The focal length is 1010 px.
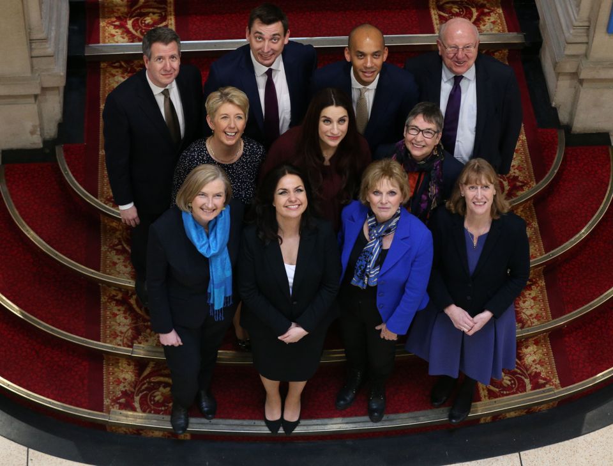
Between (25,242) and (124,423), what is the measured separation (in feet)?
4.00

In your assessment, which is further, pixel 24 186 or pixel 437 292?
pixel 24 186

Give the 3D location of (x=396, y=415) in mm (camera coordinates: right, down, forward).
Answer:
(485, 976, 5410)

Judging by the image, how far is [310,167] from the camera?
468 centimetres

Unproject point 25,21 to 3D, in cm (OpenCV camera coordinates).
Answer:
(-154, -116, 554)

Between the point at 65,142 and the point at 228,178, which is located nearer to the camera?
the point at 228,178

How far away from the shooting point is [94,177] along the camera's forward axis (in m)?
5.86

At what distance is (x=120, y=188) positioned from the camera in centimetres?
500

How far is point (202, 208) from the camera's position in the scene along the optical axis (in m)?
4.46

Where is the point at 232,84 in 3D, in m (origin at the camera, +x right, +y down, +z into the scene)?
(-0.36, -0.73, 4.94)

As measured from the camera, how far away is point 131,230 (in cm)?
574

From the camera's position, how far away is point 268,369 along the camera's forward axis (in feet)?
16.4

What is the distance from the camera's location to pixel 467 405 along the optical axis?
5359mm

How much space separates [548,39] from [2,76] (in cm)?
325

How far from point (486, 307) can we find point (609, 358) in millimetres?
1180

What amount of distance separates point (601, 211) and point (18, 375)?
3.41 meters

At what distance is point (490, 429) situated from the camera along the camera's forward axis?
5504 mm

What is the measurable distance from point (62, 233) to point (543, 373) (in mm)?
2801

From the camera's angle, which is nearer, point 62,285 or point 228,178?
point 228,178

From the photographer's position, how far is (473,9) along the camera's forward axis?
6.55m

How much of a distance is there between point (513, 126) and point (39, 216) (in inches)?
106
